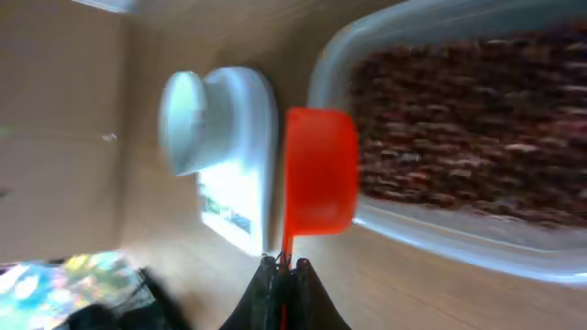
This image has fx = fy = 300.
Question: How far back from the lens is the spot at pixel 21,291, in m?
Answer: ~2.135 m

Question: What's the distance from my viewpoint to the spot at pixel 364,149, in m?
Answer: ~0.191 m

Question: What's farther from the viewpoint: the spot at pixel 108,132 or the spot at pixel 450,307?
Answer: the spot at pixel 108,132

